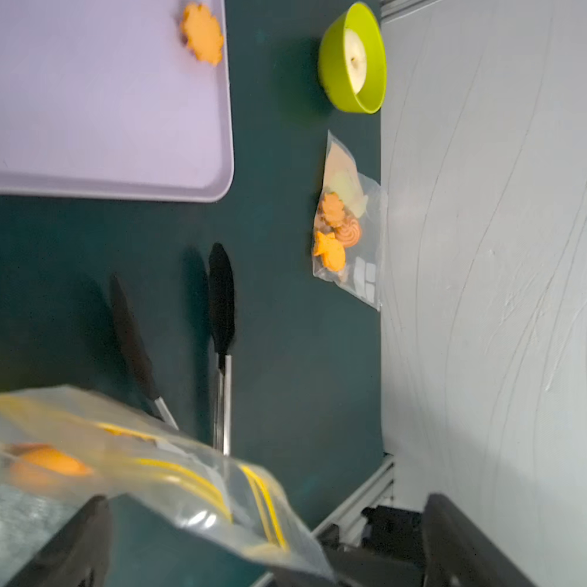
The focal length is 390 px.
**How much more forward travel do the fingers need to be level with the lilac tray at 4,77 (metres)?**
Approximately 0.199m.

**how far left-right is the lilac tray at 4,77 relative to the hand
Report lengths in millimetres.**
From here, 153mm left.

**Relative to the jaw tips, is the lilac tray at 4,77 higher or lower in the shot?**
In the shot, the lilac tray at 4,77 appears higher than the jaw tips.

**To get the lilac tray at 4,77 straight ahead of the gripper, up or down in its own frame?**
It's up in the gripper's frame.

